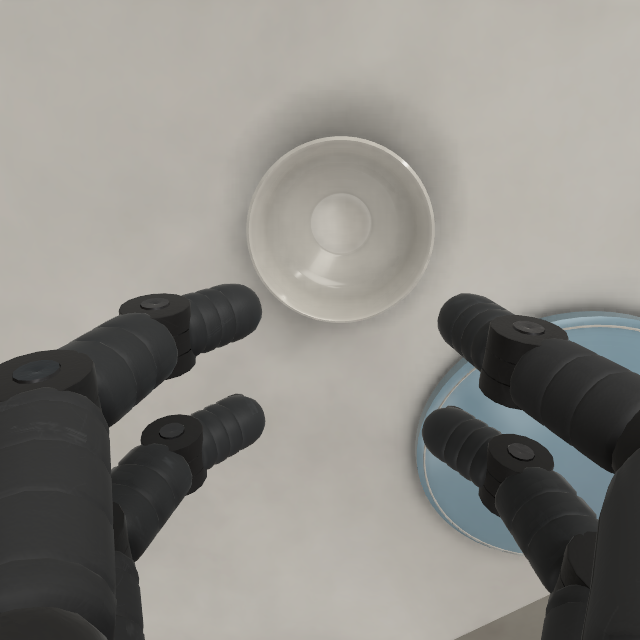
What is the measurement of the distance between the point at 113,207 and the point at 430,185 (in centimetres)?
23.1

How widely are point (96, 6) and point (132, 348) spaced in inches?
11.84

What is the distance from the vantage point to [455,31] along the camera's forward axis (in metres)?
0.28

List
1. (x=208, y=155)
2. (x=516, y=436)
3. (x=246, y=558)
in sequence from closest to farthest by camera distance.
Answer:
(x=516, y=436)
(x=208, y=155)
(x=246, y=558)

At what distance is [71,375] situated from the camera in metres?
0.08

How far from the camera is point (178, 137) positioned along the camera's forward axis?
0.32 metres

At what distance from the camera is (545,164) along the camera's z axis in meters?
0.31

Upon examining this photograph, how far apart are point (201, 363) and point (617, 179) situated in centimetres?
33.9

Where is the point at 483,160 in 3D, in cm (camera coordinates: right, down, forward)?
(11.1, -10.8, 31.0)

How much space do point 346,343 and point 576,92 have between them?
0.759 ft

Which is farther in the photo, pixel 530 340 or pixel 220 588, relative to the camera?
pixel 220 588

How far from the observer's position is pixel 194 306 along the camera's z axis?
0.367 feet

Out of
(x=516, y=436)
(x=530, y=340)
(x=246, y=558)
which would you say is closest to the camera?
(x=530, y=340)

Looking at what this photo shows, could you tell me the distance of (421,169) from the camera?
31.5 centimetres

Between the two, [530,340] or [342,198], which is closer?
[530,340]

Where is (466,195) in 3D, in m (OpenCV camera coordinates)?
(0.102, -0.087, 0.320)

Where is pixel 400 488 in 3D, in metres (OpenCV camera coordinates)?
(0.076, 0.159, 0.431)

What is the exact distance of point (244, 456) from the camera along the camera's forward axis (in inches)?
16.83

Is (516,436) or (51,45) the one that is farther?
(51,45)

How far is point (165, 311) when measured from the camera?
0.10 metres

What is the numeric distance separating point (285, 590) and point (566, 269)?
1.410 ft

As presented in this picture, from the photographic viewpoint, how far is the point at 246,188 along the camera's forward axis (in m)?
0.33

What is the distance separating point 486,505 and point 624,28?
305 millimetres
